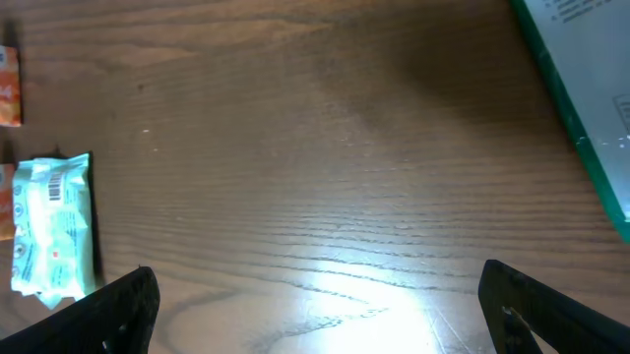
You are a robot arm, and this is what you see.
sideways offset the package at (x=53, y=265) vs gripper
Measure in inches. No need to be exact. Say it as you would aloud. Left: nine inches.
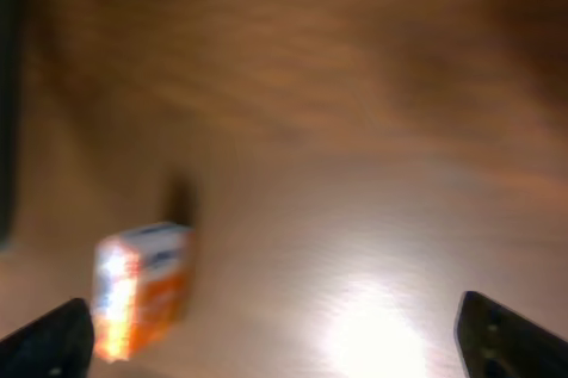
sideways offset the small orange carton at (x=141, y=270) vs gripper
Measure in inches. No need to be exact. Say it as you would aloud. Left: three inches.
